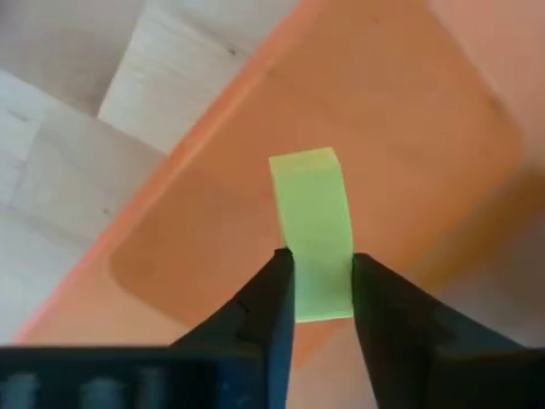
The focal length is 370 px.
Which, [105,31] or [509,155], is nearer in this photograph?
[105,31]

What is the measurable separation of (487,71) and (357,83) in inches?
2.21

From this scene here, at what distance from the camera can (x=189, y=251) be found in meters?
0.169

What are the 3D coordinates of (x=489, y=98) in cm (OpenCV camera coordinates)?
(9.3, -4.5, 14.9)

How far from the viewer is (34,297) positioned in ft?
0.586

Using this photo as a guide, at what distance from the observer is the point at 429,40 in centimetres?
14.0

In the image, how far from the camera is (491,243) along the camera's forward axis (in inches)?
6.86

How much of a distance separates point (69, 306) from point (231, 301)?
14.3 cm

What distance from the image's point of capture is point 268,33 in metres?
0.139

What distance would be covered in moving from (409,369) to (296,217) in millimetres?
46

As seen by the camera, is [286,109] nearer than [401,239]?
Yes

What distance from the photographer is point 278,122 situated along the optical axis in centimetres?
14.9

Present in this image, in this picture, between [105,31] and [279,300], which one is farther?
[105,31]

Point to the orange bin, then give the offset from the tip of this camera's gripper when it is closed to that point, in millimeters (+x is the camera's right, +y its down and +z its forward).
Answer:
(409, 148), offset (42, -42, 47)

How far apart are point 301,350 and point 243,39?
0.489 feet

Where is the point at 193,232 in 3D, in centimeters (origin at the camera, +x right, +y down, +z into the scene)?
(-3.5, 1.2, 16.5)

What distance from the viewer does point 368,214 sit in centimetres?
16.5

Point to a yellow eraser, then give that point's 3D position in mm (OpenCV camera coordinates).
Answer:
(310, 205), at (10, 0, 99)

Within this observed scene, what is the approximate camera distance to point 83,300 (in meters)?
0.178
